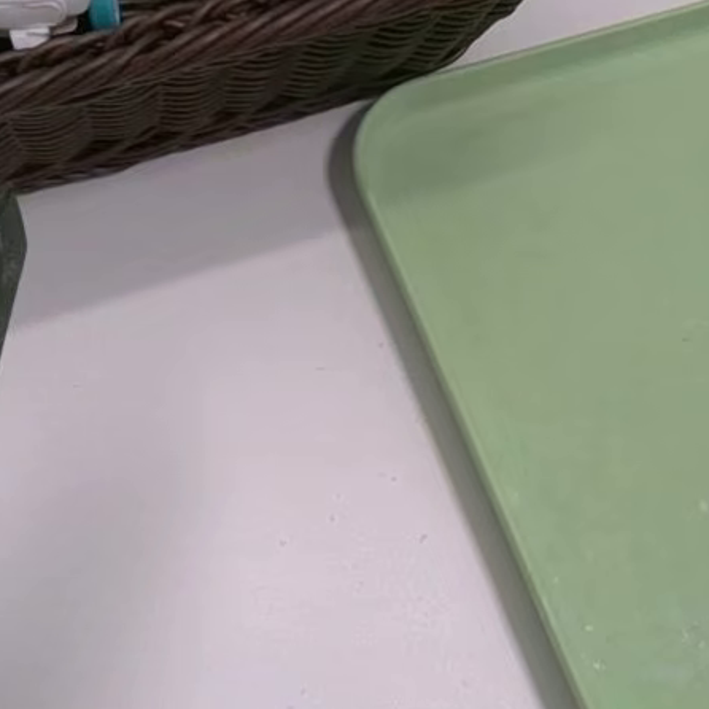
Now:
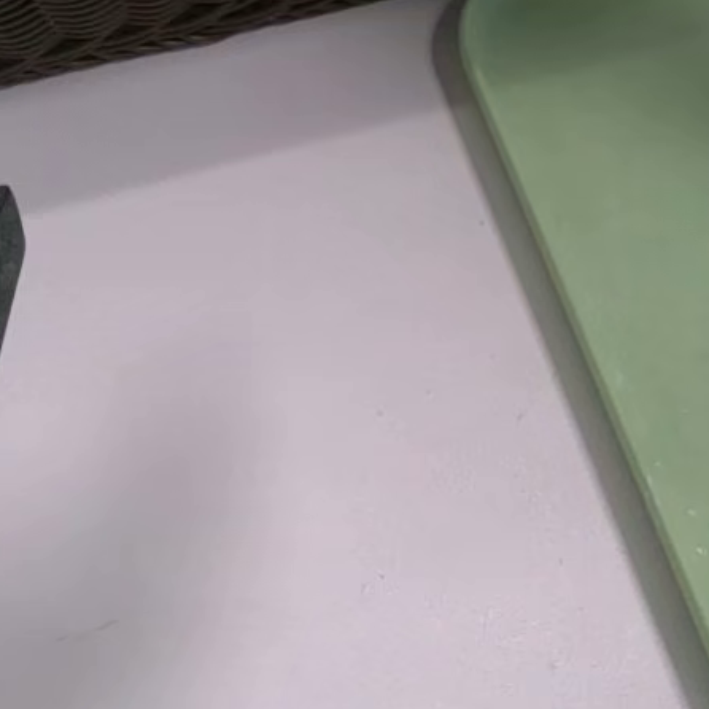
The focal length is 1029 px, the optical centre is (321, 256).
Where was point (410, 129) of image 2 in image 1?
[308, 251]
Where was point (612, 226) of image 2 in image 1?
[506, 344]
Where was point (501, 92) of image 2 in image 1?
[393, 212]
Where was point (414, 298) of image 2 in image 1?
[317, 423]
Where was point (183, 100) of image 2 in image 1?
[88, 232]
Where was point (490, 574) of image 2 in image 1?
[397, 701]
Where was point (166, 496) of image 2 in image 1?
[77, 639]
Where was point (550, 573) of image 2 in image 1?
[455, 696]
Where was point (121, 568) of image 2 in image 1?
out of view
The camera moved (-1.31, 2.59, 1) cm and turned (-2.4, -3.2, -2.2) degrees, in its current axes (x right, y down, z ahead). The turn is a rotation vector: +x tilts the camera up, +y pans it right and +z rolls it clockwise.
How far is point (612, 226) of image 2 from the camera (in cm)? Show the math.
Match in image 1: (506, 344)
Lens distortion: small
With the camera's turn undone = (506, 344) rotated by (2.4, 3.2, 2.2) degrees = (563, 310)
Shift in y = 310 - 226 = 84 px
Pixels from centre = 310 - 256 = 54 px
Depth = (focal length × move down - pixels from centre × move ahead) / shift = (1029 × 2.59 - 54 × 1) / 84 = (2665.11 - 54) / 84 = 2611.11 / 84 = 31.1 cm
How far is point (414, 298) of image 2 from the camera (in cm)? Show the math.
Match in image 1: (317, 423)
Lens distortion: small
With the camera's turn undone = (317, 423) rotated by (2.4, 3.2, 2.2) degrees = (369, 380)
Shift in y = 380 - 298 = 82 px
Pixels from centre = 380 - 256 = 124 px
Depth = (focal length × move down - pixels from centre × move ahead) / shift = (1029 × 2.59 - 124 × 1) / 82 = (2665.11 - 124) / 82 = 2541.11 / 82 = 31.0 cm
